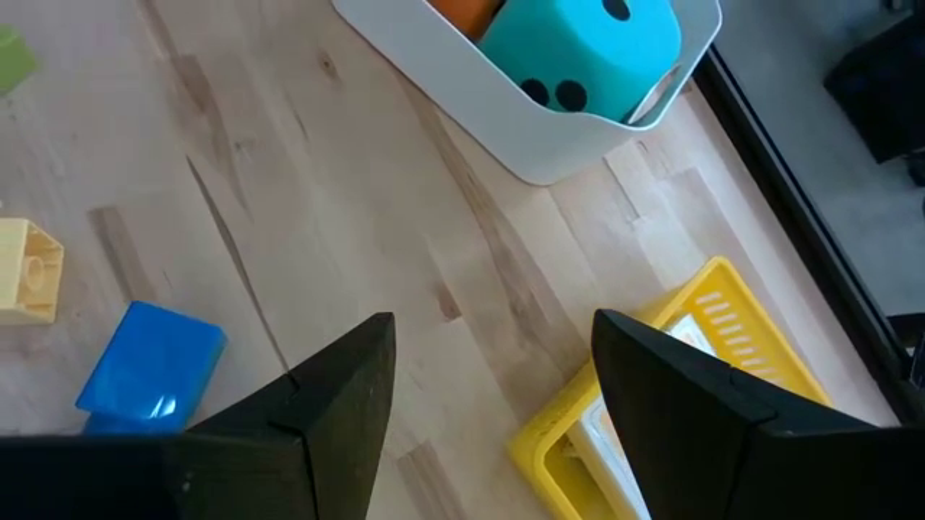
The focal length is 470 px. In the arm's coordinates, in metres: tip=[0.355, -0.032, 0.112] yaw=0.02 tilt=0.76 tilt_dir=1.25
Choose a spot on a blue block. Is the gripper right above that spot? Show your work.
Blue block: at (149, 360)
Spot straight below the gripper: (401, 382)
Error right in the picture ≈ -0.096 m
Error up in the picture ≈ 0.001 m
Picture right, in the arm's axes = (cos(yaw), sin(yaw)) = (cos(0.02), sin(0.02)) = (1.000, 0.020)
Picture up, in the arm's axes = (-sin(yaw), cos(yaw)) = (-0.020, 1.000)
Move = error right × picture right + error up × picture up = -0.096 × (1.000, 0.020) + 0.001 × (-0.020, 1.000) = (-0.096, -0.001) m
Goal = tip + move = (0.355, -0.032) + (-0.096, -0.001) = (0.259, -0.033) m
Distance to move = √((-0.096)² + (-0.001)²) = 0.096 m
Lined up (within 0.02 m)? 0.096 ≥ 0.02, so no
